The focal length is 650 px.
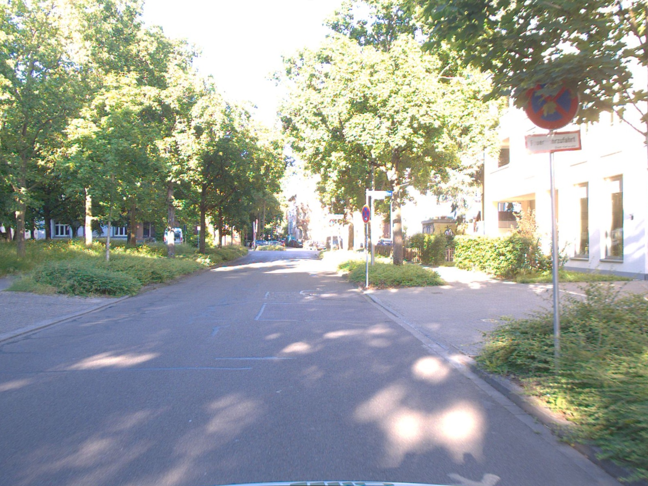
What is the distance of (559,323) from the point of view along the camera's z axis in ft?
25.6

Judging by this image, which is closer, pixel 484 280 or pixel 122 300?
pixel 122 300

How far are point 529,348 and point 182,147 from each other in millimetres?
25972

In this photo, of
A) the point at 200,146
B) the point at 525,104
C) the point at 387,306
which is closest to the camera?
the point at 525,104

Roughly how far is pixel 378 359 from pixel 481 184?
4067cm

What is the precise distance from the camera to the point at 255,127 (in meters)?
44.1

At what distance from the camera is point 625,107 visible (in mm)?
7445

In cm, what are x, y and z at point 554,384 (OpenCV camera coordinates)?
(218, 128, 627)

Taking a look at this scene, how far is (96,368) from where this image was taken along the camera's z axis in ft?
26.4

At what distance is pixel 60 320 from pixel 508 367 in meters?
9.42

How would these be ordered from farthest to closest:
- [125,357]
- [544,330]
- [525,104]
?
[125,357], [544,330], [525,104]

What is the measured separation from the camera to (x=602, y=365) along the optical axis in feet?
19.5

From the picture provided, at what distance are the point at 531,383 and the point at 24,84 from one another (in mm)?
24886

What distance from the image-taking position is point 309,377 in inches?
291

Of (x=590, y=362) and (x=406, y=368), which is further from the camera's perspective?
(x=406, y=368)

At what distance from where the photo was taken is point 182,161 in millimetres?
34184

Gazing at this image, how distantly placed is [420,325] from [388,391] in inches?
221

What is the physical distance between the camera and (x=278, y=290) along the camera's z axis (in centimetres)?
2054

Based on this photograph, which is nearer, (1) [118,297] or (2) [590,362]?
(2) [590,362]

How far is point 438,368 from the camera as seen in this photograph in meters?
8.17

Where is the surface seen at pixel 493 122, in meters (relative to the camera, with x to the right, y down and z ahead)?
(6.56, -4.43, 25.48)

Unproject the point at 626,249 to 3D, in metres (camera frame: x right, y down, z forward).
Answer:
(10.68, 0.21, 23.40)

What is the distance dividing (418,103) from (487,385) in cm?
1345
